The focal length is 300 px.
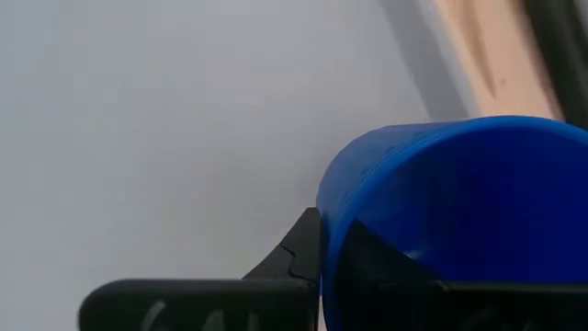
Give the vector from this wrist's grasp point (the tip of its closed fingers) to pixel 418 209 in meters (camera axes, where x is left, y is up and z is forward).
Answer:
(-0.050, -0.002, 0.037)

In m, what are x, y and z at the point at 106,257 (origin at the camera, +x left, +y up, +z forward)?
(0.117, -0.056, 0.184)

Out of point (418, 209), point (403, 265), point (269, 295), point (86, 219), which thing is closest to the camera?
point (269, 295)

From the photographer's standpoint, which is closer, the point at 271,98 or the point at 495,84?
the point at 271,98

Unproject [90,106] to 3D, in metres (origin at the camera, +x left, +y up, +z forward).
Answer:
(0.121, 0.036, 0.175)

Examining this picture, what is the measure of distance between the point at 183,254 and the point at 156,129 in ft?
0.264

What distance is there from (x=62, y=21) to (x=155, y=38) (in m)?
0.051

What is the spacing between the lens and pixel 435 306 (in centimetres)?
3.8

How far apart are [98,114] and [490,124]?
19.5cm

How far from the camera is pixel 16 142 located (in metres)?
0.170

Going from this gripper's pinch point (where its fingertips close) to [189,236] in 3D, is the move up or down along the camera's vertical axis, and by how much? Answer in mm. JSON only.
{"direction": "down", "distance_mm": 26}

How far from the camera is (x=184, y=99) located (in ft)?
0.601

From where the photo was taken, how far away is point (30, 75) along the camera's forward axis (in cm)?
16.8

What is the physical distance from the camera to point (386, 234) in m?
0.146

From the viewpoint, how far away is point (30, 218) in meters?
0.174

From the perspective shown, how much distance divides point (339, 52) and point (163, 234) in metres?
0.163

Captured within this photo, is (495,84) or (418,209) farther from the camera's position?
(495,84)

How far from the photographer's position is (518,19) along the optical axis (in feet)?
0.711

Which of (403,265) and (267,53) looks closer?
(403,265)

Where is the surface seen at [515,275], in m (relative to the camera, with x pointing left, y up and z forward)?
(-0.090, -0.044, 0.120)

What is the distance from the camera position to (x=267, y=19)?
18.7cm

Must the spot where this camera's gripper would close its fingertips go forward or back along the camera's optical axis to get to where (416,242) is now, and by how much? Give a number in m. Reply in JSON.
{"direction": "forward", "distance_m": 0.038}

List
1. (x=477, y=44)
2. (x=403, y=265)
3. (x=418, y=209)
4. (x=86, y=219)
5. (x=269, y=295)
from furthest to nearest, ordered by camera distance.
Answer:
(x=477, y=44) → (x=86, y=219) → (x=418, y=209) → (x=403, y=265) → (x=269, y=295)

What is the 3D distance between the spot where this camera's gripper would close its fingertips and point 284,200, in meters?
0.091

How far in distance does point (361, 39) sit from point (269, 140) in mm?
90

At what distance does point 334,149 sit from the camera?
0.201m
